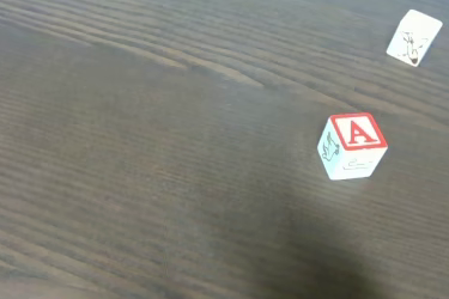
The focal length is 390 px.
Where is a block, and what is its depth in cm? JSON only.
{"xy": [352, 146], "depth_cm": 23.1}
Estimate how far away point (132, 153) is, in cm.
24.6
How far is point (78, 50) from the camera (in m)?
0.295
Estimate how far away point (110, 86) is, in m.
0.277
